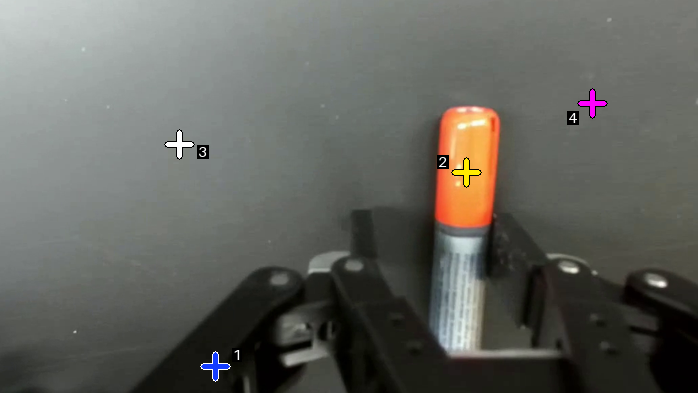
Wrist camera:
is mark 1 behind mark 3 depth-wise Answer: no
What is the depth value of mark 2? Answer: roughly 15 cm
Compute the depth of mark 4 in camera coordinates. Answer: roughly 16 cm
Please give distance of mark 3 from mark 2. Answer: roughly 10 cm
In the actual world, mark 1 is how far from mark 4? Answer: roughly 14 cm
